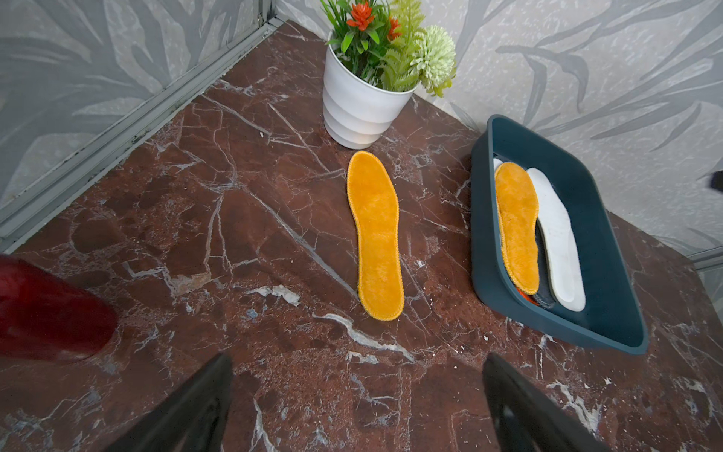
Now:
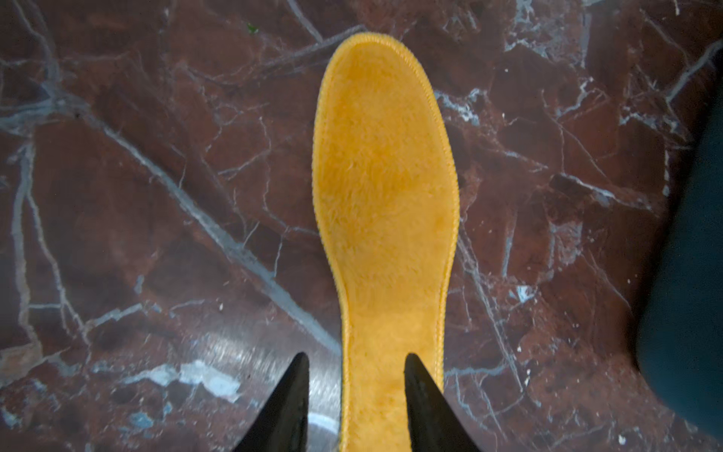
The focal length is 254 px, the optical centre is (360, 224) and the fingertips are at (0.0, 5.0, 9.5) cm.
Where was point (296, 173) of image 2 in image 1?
[322, 212]
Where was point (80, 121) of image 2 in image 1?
[242, 190]
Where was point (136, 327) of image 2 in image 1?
[254, 268]
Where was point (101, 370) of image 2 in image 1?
[236, 286]
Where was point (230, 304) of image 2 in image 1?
[296, 260]
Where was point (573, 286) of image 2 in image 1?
[440, 261]
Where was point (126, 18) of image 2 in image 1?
[262, 161]
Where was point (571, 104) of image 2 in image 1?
[421, 196]
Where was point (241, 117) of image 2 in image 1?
[301, 192]
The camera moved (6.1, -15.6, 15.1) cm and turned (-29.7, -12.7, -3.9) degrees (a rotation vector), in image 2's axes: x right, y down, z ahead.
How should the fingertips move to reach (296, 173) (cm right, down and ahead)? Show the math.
Same point in image 1: (322, 212)
Lens distortion: small
With the camera's turn undone = (322, 212) rotated by (29.7, 12.7, 3.9) degrees = (384, 62)
Shift in y = 62 − 173 = -111 px
Pixels from centre = 62 − 224 = -162 px
Depth = (focal length × move down − pixels from centre × move ahead) / shift = (254 × (-15.6) − (-162) × 15.1) / (-111) = (-3962.4 − (-2446.2)) / (-111) = -1516.2 / (-111) = 13.7 cm
Right of the camera = (x − centre x) × depth / focal length = (296 − 360) × 13.7 / 254 = -3.5 cm
Down from the camera = (y − centre y) × depth / focal length = (173 − 224) × 13.7 / 254 = -2.8 cm
From the fingertips = (right, down, depth) − fingertips = (-3.5, -2.8, 13.7) − (0.0, 5.0, 9.5) = (-3.5, -7.8, 4.2) cm
Between the fingers? no
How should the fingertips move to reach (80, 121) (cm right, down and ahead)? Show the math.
Same point in image 1: (242, 190)
Lens distortion: small
With the camera's turn undone = (242, 190) rotated by (29.7, 12.7, 3.9) degrees = (294, 32)
Shift in x = 294 − 80 = 214 px
Pixels from centre = 294 − 360 = -66 px
Depth = (focal length × move right − pixels from centre × move ahead) / shift = (254 × 6.1 − (-66) × 15.1) / 214 = (1549.4 − (-996.6)) / 214 = 2546 / 214 = 11.9 cm
Right of the camera ≈ -13.2 cm
Down from the camera ≈ -4.6 cm
From the fingertips = (right, down, depth) − fingertips = (-13.2, -4.6, 11.9) − (0.0, 5.0, 9.5) = (-13.2, -9.6, 2.4) cm
Between the fingers? no
